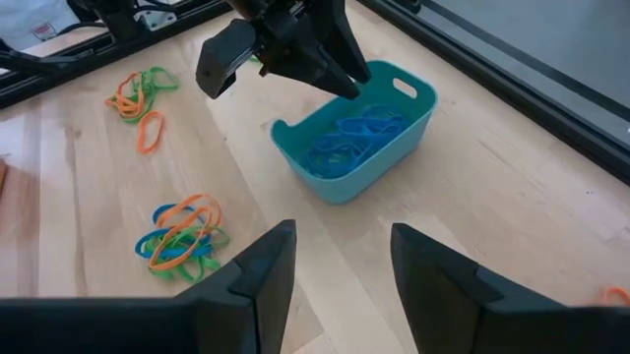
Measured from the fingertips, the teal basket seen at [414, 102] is 266 mm away.
